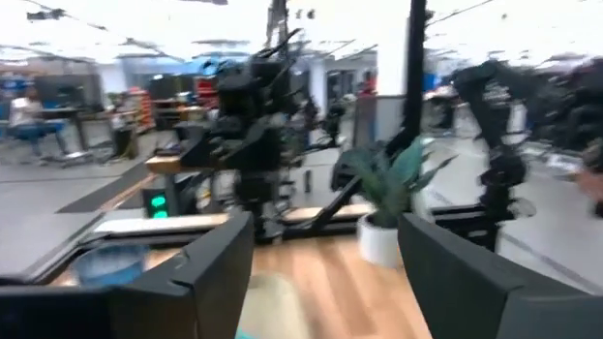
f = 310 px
distance from camera to point (434, 311) (centimeters): 8.2
distance from camera to point (563, 223) (centimeters): 268.4
distance from camera to point (83, 130) (centimeters): 489.5
distance from camera to point (160, 37) (centimeters): 473.6
distance from camera to point (420, 257) (centimeters): 8.9
